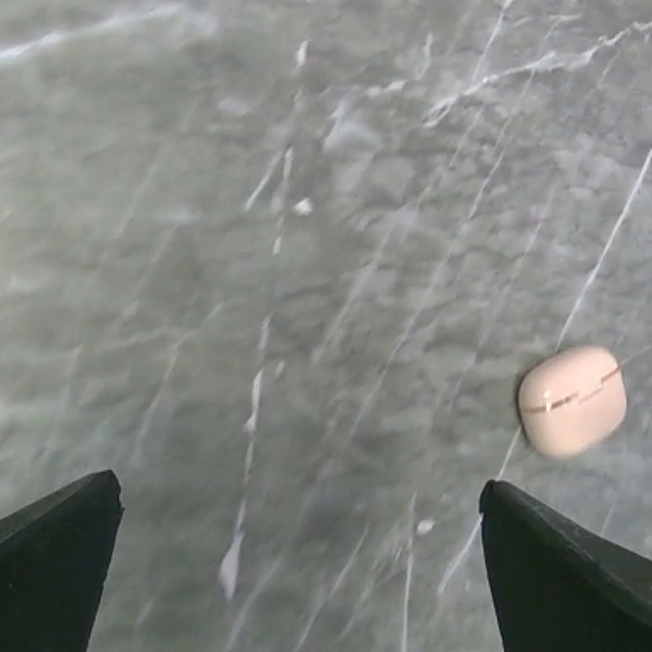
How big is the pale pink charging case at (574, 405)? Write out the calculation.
Physical size ~ 4.3 cm
Edge pixels: (557, 355), (588, 447)
Size in the image = sqrt((588 - 557)**2 + (447 - 355)**2) = 97 px
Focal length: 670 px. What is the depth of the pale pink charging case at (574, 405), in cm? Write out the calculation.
Depth = focal length * physical size / size in the image = 670 * 4.3 / 97 = 29.7 cm
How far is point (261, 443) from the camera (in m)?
0.255
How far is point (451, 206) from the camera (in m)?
0.282
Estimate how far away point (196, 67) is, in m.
0.232
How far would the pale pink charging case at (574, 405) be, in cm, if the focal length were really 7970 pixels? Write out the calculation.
Depth = focal length * physical size / size in the image = 7970 * 4.3 / 97 = 353.3 cm
